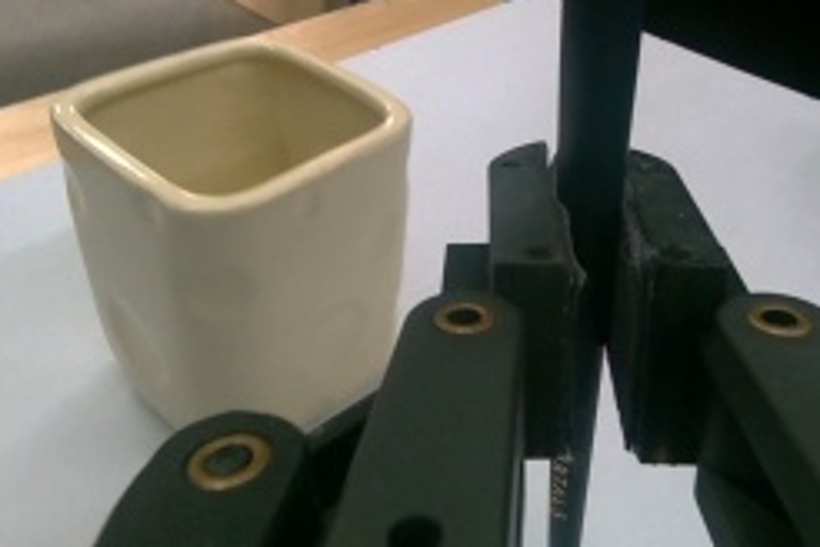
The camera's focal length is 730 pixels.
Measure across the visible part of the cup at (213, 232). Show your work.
Actual span ≈ 9.6 cm
Endpoints: (75, 229), (401, 238)
Apparent span = √((401 − 75)² + (238 − 229)²) = 326 px
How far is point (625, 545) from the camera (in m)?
0.233
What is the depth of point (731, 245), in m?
0.375
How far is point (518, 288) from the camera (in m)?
0.079
